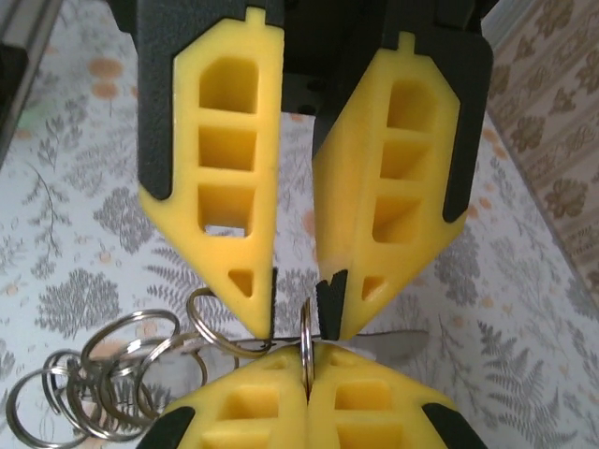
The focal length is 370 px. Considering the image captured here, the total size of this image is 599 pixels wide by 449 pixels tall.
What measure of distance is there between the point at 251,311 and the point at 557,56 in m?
0.75

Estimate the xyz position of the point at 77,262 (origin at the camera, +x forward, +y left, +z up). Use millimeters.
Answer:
(323, 201, -34)

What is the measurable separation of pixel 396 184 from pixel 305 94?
5.9 cm

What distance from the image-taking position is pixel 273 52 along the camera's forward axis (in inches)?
2.67

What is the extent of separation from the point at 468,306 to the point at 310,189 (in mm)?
235

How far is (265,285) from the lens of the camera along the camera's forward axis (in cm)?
7.4

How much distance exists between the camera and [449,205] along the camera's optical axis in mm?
79

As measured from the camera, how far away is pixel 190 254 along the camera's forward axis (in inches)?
2.76

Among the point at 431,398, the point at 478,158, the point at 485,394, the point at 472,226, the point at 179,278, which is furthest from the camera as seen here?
the point at 478,158

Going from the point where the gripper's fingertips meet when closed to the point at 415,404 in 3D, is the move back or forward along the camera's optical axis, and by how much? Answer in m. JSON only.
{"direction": "back", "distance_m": 0.032}

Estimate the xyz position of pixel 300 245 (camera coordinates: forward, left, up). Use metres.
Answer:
(0.404, 0.002, -0.023)

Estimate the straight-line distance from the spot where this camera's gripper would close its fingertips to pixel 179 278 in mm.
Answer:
278

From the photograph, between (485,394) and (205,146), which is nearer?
(205,146)

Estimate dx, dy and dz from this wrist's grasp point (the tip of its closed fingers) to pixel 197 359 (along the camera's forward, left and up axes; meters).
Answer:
(0.212, 0.089, -0.078)

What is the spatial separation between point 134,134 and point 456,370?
43.9cm

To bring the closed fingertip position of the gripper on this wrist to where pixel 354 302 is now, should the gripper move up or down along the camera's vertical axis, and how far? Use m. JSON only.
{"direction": "up", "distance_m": 0.019}

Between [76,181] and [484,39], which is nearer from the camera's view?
[484,39]

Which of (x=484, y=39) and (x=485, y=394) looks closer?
(x=484, y=39)

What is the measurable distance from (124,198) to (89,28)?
0.28 m

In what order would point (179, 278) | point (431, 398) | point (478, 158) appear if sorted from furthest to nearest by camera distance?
point (478, 158) → point (179, 278) → point (431, 398)

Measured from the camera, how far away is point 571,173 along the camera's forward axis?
1.872 ft

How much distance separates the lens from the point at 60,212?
1.122 feet

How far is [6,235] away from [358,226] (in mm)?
364

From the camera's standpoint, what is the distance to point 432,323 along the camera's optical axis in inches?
15.89

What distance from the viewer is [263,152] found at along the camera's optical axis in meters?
0.07

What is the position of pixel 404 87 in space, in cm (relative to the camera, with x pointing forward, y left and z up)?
(7.5, -2.1, 2.8)

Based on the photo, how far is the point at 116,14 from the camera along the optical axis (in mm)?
93
